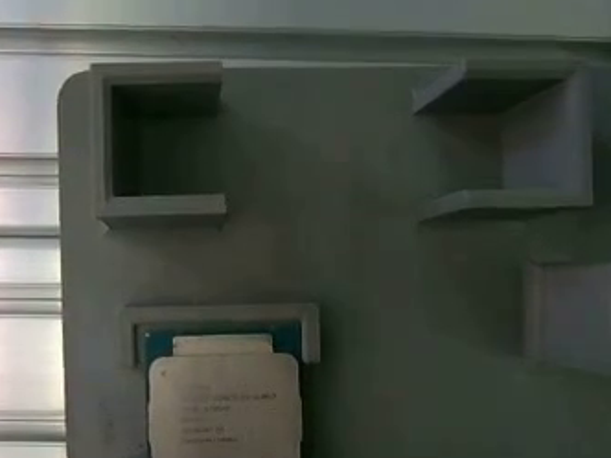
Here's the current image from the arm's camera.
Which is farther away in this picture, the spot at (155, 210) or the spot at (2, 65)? spot at (2, 65)
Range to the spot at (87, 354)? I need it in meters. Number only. 0.210
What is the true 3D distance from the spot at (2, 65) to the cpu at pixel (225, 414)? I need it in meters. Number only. 0.126
